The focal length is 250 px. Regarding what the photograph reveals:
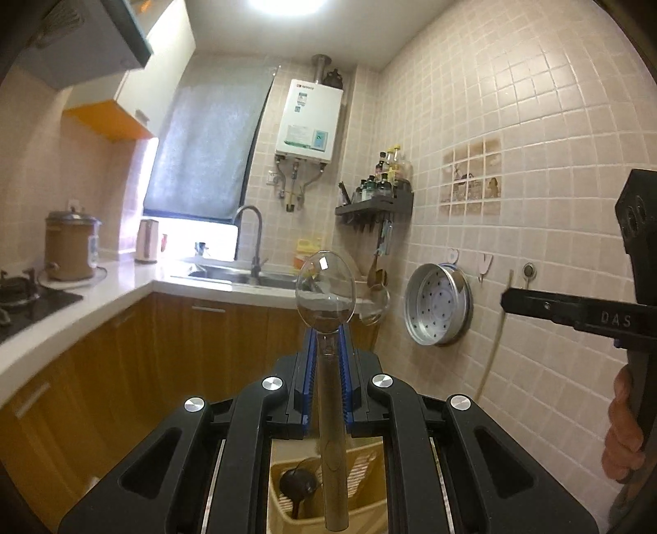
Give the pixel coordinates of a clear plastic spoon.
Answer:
(325, 290)

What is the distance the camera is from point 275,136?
4.655 feet

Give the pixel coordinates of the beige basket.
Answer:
(361, 472)

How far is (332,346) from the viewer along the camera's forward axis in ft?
0.372

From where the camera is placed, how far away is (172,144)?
1243 millimetres

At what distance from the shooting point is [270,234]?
152.2 centimetres

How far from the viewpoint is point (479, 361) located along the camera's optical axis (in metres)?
0.572

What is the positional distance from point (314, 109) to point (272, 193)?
1.960ft

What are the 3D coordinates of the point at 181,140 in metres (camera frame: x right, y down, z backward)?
(-0.940, -0.839, -1.258)

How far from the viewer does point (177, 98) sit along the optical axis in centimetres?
117.9

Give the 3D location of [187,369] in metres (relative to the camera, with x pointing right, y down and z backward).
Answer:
(-0.635, 0.439, -0.949)

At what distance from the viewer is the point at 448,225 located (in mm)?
771

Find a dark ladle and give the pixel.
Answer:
[297, 485]

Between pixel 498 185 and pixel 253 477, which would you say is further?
pixel 498 185

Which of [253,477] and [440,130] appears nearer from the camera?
[253,477]

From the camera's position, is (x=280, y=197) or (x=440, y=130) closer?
(x=440, y=130)

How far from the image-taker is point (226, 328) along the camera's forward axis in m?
0.971

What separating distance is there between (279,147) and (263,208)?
388 mm

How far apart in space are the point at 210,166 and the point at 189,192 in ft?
0.671

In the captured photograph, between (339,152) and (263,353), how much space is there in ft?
4.111
